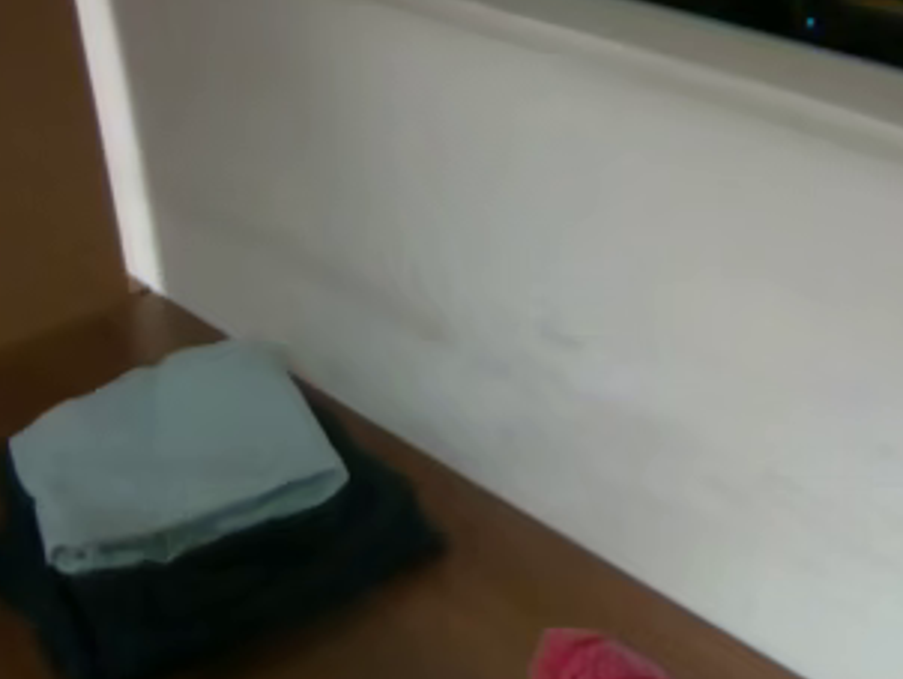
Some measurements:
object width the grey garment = 19.5 cm
